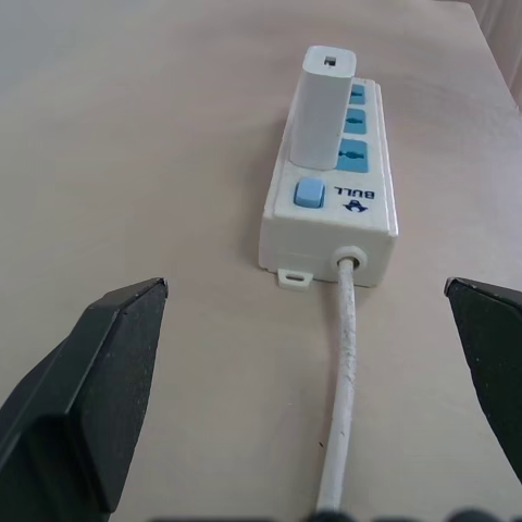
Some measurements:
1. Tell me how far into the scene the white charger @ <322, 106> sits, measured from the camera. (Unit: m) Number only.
0.175
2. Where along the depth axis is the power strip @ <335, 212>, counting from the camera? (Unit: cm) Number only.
17.8
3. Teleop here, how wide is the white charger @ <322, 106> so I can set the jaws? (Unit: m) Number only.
0.023
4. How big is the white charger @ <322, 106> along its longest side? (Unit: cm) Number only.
5.3
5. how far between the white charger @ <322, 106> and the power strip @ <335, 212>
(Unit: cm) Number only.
4.4
